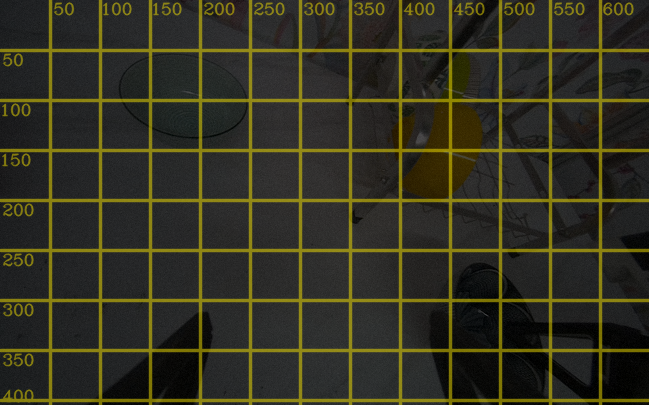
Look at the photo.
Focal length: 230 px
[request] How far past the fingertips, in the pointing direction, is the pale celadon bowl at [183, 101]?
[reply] About 23.0 cm along the axis.
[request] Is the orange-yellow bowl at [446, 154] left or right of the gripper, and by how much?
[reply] About 12.8 cm to the right, I think.
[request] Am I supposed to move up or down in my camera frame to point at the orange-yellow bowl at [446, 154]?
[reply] Head up to aim at the orange-yellow bowl at [446, 154].
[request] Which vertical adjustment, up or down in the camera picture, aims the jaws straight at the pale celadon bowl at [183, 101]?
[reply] Up, in the camera frame.
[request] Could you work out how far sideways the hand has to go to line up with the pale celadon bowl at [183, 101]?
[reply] Estimate: 16.0 cm to the left.
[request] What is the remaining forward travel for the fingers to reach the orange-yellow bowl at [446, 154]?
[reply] 15.8 cm ahead.
